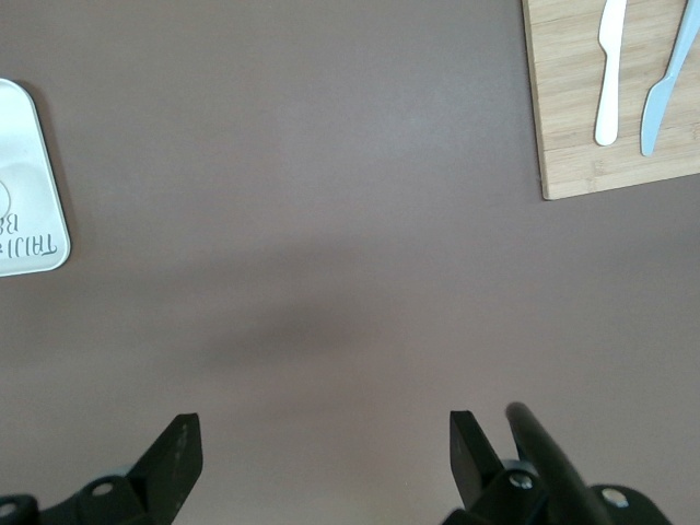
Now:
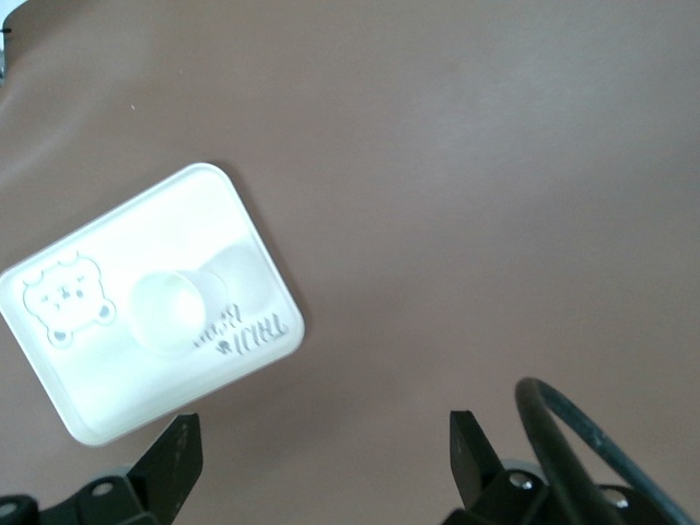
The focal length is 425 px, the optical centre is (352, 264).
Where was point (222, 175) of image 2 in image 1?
[27, 98]
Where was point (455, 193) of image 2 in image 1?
[224, 186]
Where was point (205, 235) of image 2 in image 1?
[0, 145]
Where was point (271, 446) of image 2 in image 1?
[20, 342]
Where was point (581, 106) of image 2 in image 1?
[343, 152]
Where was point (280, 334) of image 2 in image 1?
[49, 251]
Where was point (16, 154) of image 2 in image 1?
out of view
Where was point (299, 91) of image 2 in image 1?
[116, 50]
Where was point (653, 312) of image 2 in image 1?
[350, 332]
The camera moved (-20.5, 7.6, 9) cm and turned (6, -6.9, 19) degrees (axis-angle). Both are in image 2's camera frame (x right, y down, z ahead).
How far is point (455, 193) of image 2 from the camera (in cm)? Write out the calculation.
In image 1: (224, 186)
Lens distortion: small
Corrected for the turn = (224, 186) rotated by (-6, 6.9, -19) degrees = (268, 268)
Parallax in x = 268 - 455 = -187 px
Pixels from centre = 268 - 352 = -84 px
Depth = (focal length × move right - pixels from centre × move ahead) / parallax = (425 × (-20.5) - (-84) × 9) / (-187) = (-8712.5 - (-756)) / (-187) = -7956.5 / (-187) = 42.5 cm
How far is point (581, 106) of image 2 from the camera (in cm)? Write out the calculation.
In image 1: (343, 152)
Lens distortion: small
Corrected for the turn = (343, 152) rotated by (-6, 6.9, -19) degrees = (365, 198)
Parallax in x = 365 - 581 = -216 px
Pixels from centre = 365 - 352 = 13 px
Depth = (focal length × move right - pixels from centre × move ahead) / parallax = (425 × (-20.5) - 13 × 9) / (-216) = (-8712.5 - 117) / (-216) = -8829.5 / (-216) = 40.9 cm
